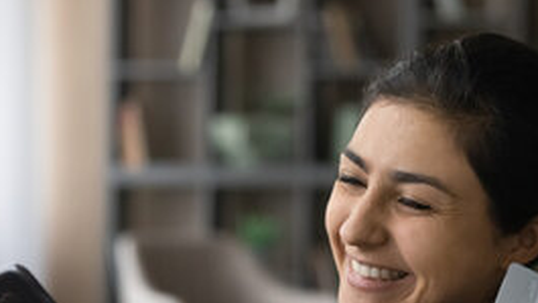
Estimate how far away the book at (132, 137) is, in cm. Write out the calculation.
Opposite edges: (128, 97), (136, 169)
Actual span: about 31.7 cm
Apparent span = sqrt((136 - 128)^2 + (169 - 97)^2) = 72 px
Focal length: about 1350 px
Distance = focal length * actual span / apparent span = 1350 * 31.7 / 72 = 594.4 cm
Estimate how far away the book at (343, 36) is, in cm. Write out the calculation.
Opposite edges: (333, 1), (347, 71)
Actual span: about 31.0 cm
Apparent span = sqrt((347 - 333)^2 + (71 - 1)^2) = 71 px
Distance = focal length * actual span / apparent span = 1350 * 31.0 / 71 = 589.4 cm
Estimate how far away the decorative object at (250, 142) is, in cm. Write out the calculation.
Opposite edges: (208, 139), (294, 139)
Actual span: about 37.2 cm
Apparent span = 294 - 208 = 86 px
Distance = focal length * actual span / apparent span = 1350 * 37.2 / 86 = 584.0 cm
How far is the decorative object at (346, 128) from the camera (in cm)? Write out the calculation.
Opposite edges: (354, 102), (331, 160)
Actual span: about 27.1 cm
Apparent span = sqrt((354 - 331)^2 + (160 - 102)^2) = 62 px
Distance = focal length * actual span / apparent span = 1350 * 27.1 / 62 = 590.1 cm
